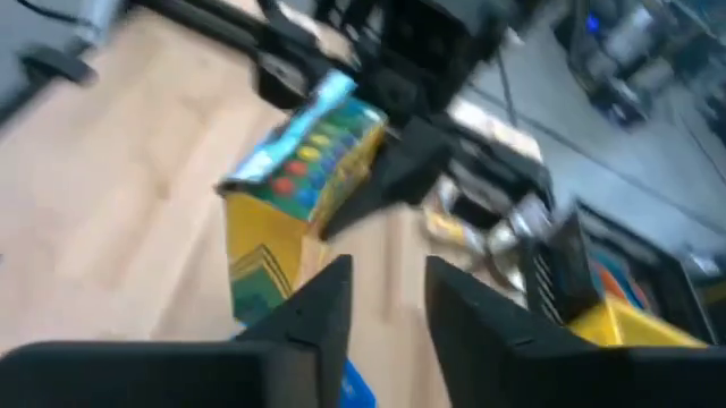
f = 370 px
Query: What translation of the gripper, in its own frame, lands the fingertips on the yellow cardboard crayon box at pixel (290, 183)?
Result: Left 0.032m; up 0.022m; forward 0.015m
